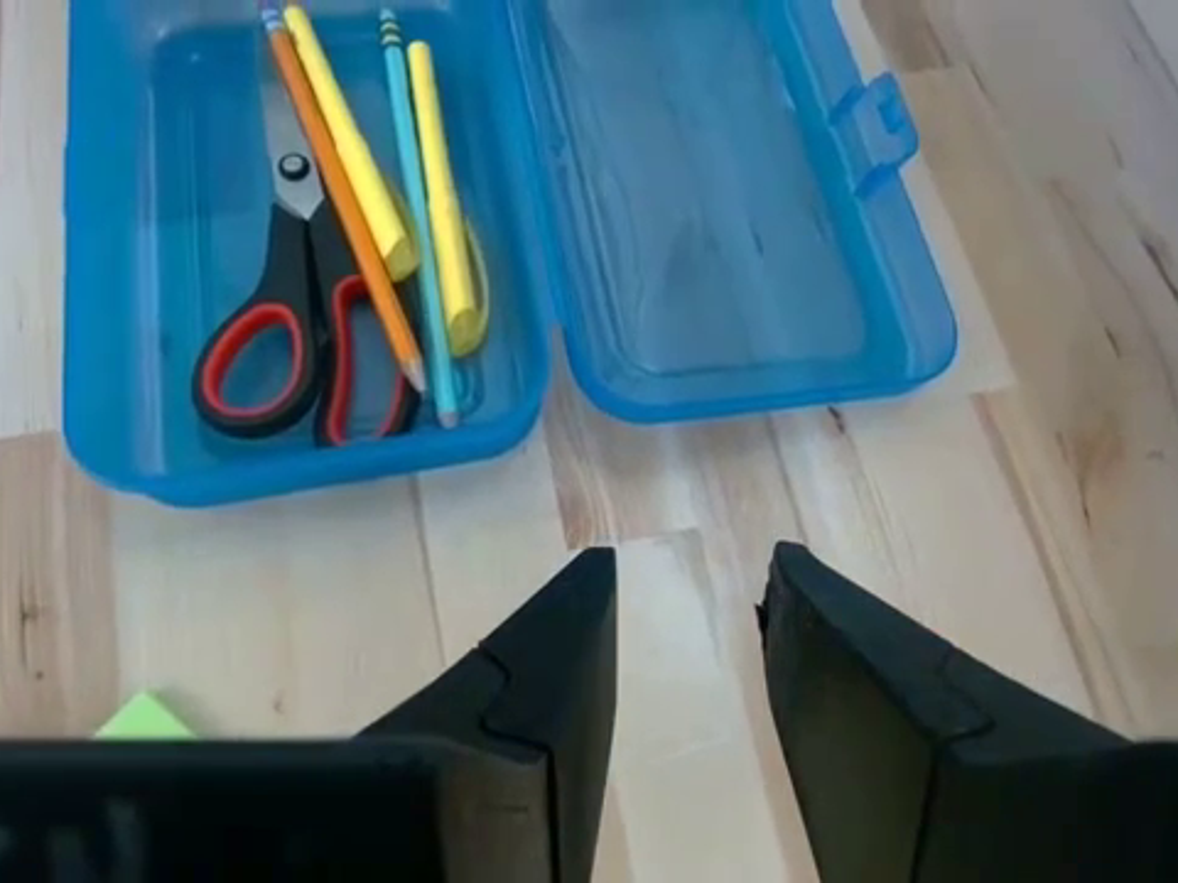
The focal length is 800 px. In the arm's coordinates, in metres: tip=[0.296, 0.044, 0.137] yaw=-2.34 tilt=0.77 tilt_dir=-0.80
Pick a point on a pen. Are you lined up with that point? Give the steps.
Pen: pixel (440, 356)
Spot straight below the gripper: (632, 696)
Gap right in the image ≈ -0.064 m
Gap up in the image ≈ 0.106 m
Image right, in the arm's axes = (cos(yaw), sin(yaw)) = (cos(-2.34), sin(-2.34)) = (-0.696, -0.718)
Image up, in the arm's axes = (-sin(yaw), cos(yaw)) = (0.718, -0.696)
Move = gap right · image right + gap up · image up = -0.064 · (-0.696, -0.718) + 0.106 · (0.718, -0.696) = (0.121, -0.028) m
Goal = tip + move = (0.296, 0.044) + (0.121, -0.028) = (0.417, 0.016) m
Distance to move = √(0.121² + (-0.028)²) = 0.124 m
Lined up (within 0.02 m)? 0.124 ≥ 0.02, so no
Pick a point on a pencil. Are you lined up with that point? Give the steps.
Pencil: pixel (337, 182)
Spot straight below the gripper: (632, 696)
Gap right in the image ≈ -0.104 m
Gap up in the image ≈ 0.168 m
Image right, in the arm's axes = (cos(yaw), sin(yaw)) = (cos(-2.34), sin(-2.34)) = (-0.696, -0.718)
Image up, in the arm's axes = (-sin(yaw), cos(yaw)) = (0.718, -0.696)
Move = gap right · image right + gap up · image up = -0.104 · (-0.696, -0.718) + 0.168 · (0.718, -0.696) = (0.193, -0.042) m
Goal = tip + move = (0.296, 0.044) + (0.193, -0.042) = (0.489, 0.002) m
Distance to move = √(0.193² + (-0.042)²) = 0.198 m
Lined up (within 0.02 m)? 0.198 ≥ 0.02, so no
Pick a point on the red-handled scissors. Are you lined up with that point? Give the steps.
Red-handled scissors: pixel (307, 295)
Spot straight below the gripper: (632, 696)
Gap right in the image ≈ -0.107 m
Gap up in the image ≈ 0.122 m
Image right, in the arm's axes = (cos(yaw), sin(yaw)) = (cos(-2.34), sin(-2.34)) = (-0.696, -0.718)
Image up, in the arm's axes = (-sin(yaw), cos(yaw)) = (0.718, -0.696)
Move = gap right · image right + gap up · image up = -0.107 · (-0.696, -0.718) + 0.122 · (0.718, -0.696) = (0.162, -0.008) m
Goal = tip + move = (0.296, 0.044) + (0.162, -0.008) = (0.458, 0.036) m
Distance to move = √(0.162² + (-0.008)²) = 0.162 m
Lined up (within 0.02 m)? 0.162 ≥ 0.02, so no
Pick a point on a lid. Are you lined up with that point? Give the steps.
Lid: pixel (749, 298)
Spot straight below the gripper: (632, 696)
Gap right in the image ≈ 0.044 m
Gap up in the image ≈ 0.140 m
Image right, in the arm's axes = (cos(yaw), sin(yaw)) = (cos(-2.34), sin(-2.34)) = (-0.696, -0.718)
Image up, in the arm's axes = (-sin(yaw), cos(yaw)) = (0.718, -0.696)
Move = gap right · image right + gap up · image up = 0.044 · (-0.696, -0.718) + 0.140 · (0.718, -0.696) = (0.070, -0.129) m
Goal = tip + move = (0.296, 0.044) + (0.070, -0.129) = (0.366, -0.085) m
Distance to move = √(0.070² + (-0.129)²) = 0.147 m
Lined up (within 0.02 m)? 0.147 ≥ 0.02, so no
